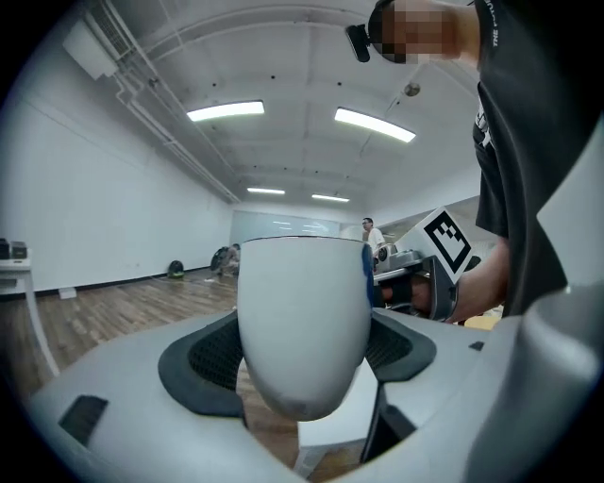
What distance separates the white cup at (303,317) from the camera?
about 0.05 meters
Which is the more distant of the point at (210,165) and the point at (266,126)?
the point at (210,165)
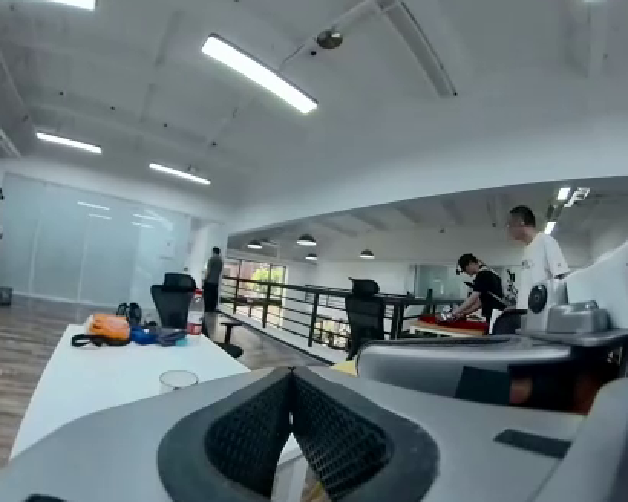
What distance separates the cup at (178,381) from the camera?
about 0.38 meters
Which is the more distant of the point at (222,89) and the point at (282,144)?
the point at (282,144)
